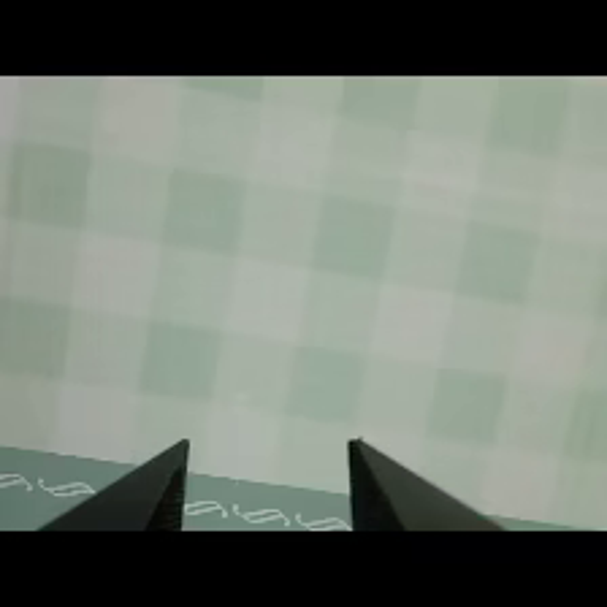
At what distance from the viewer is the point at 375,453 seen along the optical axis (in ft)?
0.587

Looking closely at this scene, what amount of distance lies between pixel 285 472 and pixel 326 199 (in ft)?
0.505

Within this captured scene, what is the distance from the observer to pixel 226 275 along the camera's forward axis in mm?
336

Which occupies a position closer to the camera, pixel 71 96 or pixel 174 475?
pixel 174 475

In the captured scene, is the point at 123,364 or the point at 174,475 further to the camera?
the point at 123,364

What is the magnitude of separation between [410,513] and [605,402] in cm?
27.4

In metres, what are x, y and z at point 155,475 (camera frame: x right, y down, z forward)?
(-0.028, 0.036, 0.162)

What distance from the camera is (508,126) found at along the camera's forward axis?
0.336m

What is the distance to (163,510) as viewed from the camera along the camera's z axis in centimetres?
15.9

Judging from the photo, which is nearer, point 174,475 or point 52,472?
point 174,475

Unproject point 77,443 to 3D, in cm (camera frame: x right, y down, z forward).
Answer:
(-10.2, 5.8, 34.2)

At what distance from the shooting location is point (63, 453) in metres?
0.342

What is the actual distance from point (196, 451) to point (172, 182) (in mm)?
147

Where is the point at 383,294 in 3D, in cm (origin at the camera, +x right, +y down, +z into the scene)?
(6.6, -2.4, 34.4)

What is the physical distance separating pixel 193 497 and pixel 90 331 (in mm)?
109

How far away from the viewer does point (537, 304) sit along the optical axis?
35.1 centimetres

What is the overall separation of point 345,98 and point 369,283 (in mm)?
98

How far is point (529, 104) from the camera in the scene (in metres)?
0.335

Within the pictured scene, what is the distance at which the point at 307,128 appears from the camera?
329 millimetres

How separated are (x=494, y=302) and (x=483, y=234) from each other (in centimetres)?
3.8

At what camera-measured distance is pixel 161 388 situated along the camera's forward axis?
13.43 inches
